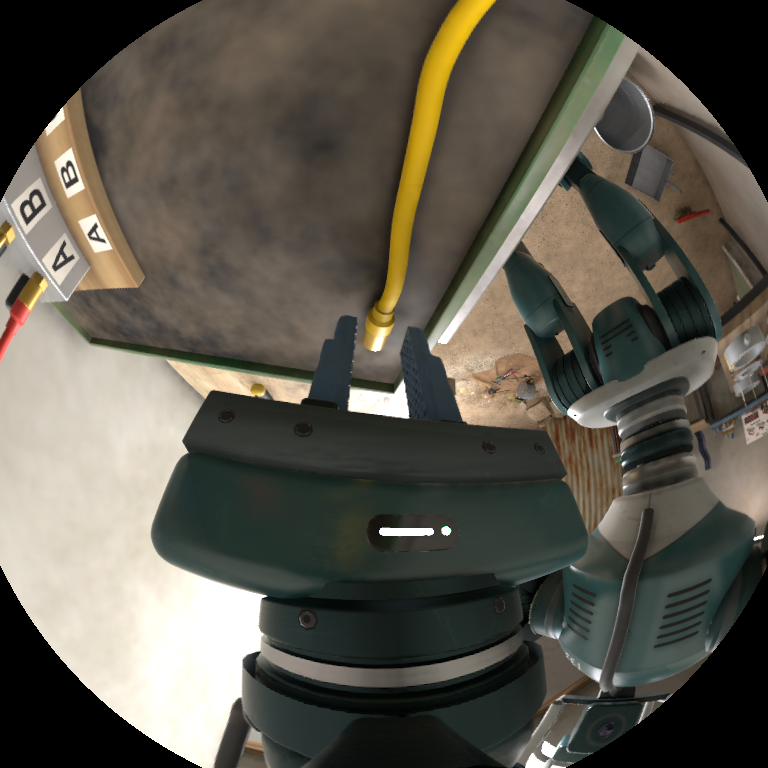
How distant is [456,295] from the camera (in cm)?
12.8

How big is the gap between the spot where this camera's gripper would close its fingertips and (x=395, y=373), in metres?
0.088

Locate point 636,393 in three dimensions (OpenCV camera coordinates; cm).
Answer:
(35.1, 1.3, 23.2)

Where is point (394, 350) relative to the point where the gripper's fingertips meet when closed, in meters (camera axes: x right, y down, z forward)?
(0.011, 0.002, 0.051)

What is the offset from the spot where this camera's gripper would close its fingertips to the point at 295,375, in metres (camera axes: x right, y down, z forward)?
(-0.084, 0.020, 0.089)

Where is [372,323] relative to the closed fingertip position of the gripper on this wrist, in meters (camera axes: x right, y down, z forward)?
(-0.004, -0.007, -0.002)

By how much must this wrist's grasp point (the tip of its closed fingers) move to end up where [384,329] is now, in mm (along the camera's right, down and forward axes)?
(3, -4, 1)

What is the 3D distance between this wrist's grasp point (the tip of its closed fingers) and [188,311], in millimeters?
161

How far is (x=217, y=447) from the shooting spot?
1.92 inches

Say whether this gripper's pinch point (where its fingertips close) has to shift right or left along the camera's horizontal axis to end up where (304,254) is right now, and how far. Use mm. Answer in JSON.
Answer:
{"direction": "left", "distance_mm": 40}

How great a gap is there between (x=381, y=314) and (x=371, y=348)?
0.033 m

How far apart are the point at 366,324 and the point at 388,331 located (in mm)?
14

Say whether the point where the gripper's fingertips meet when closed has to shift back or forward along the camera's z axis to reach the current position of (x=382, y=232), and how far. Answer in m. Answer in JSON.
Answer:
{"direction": "back", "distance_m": 0.043}

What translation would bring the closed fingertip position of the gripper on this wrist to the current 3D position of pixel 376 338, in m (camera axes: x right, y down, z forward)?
(-0.002, 0.000, 0.009)

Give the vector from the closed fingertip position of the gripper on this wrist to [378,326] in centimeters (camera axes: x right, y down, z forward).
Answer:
(-0.1, -0.5, -0.2)

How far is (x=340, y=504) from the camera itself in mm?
46

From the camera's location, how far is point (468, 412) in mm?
3038

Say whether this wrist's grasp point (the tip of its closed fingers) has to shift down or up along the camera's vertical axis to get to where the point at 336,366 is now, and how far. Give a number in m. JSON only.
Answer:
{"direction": "down", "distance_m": 0.022}

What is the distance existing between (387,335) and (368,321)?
0.054 ft

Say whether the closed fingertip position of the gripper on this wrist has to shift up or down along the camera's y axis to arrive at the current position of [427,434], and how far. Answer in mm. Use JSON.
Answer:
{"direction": "down", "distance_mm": 42}
